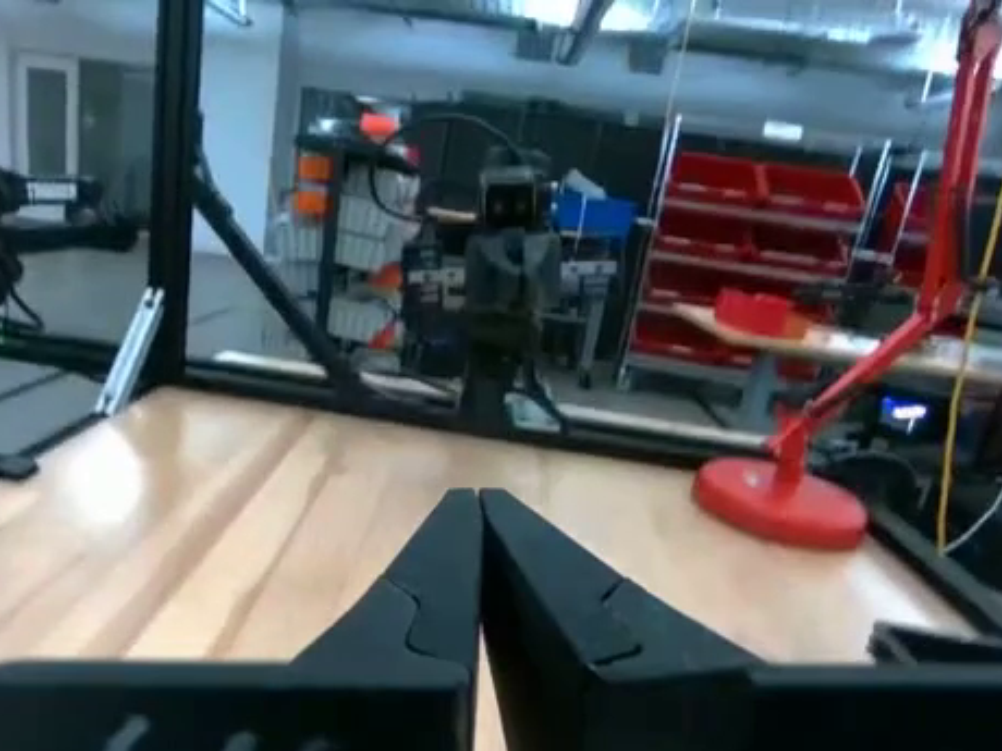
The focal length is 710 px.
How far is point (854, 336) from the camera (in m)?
2.712
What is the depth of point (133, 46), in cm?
469.4
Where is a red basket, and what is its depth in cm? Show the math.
Position in the image: (711, 177)
Edge pixels: (671, 174), (764, 185)
Span in the image = √((764 - 671)² + (185 - 174)²) = 94 px
Real span ≈ 54.6 cm
Depth = focal length · real span / span in the image = 710 · 54.6 / 94 = 412.4 cm
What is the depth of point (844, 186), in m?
4.172
